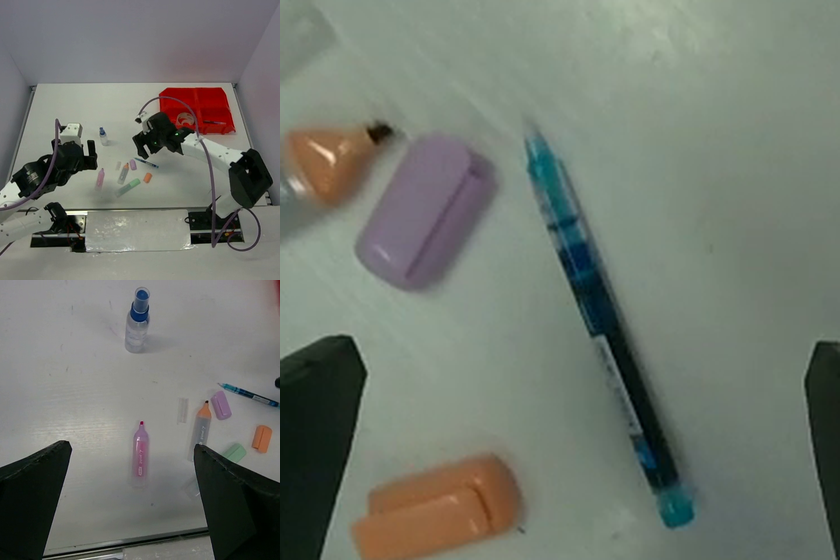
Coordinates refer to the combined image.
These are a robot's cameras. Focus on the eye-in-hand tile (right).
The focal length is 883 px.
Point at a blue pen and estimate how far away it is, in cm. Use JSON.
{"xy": [606, 327], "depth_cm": 24.4}
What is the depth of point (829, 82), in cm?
23.1
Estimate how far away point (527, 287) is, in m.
0.25
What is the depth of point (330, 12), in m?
0.25
